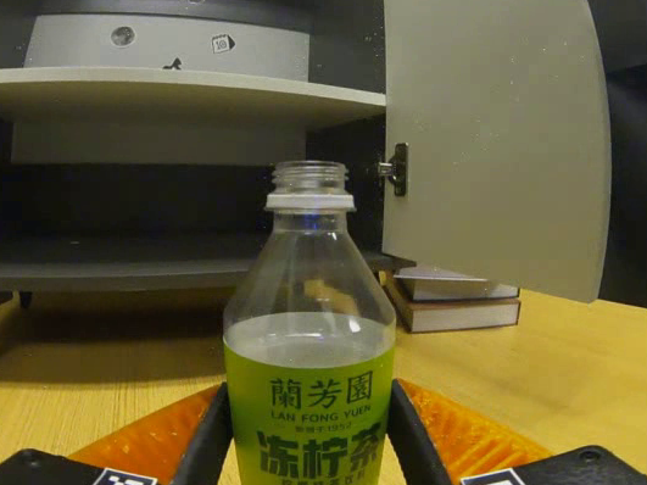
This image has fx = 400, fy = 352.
The range from the camera to pixel (x=89, y=216) is 49 centimeters.
The distance between the lens and the bottle at pixel (x=308, y=382) is 11 centimeters.
The distance from the camera to pixel (x=100, y=15) is 44 centimeters.
The depth of pixel (x=464, y=196) is 32 centimeters.
In the comparison between pixel (x=438, y=334) and pixel (x=140, y=460), the closer to the camera is pixel (x=140, y=460).
The range from the camera to pixel (x=280, y=81) is 33 centimeters.
